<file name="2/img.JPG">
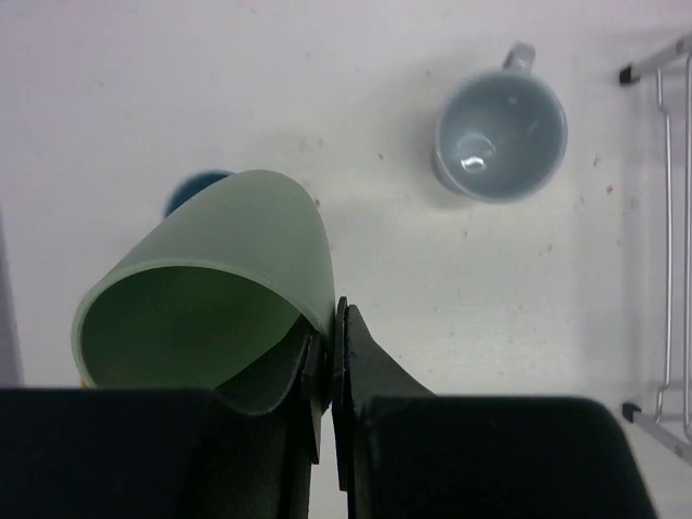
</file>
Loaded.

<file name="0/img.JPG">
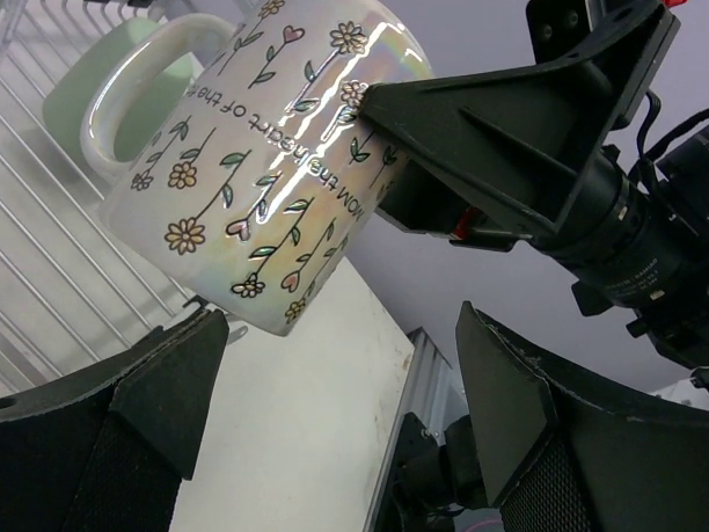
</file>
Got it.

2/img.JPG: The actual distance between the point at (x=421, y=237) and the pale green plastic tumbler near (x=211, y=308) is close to 9.4 inches.
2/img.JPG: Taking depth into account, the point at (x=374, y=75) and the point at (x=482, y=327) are 9.6 inches apart.
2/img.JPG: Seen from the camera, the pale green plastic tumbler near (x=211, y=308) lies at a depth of 6.9 inches.
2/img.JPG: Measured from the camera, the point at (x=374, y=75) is 14.4 inches away.
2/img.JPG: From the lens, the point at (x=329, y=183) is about 14.9 inches away.
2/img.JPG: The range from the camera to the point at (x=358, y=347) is 4.0 inches.
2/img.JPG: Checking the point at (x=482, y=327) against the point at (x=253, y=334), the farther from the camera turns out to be the point at (x=482, y=327).
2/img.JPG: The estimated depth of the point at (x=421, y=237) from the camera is 14.9 inches.
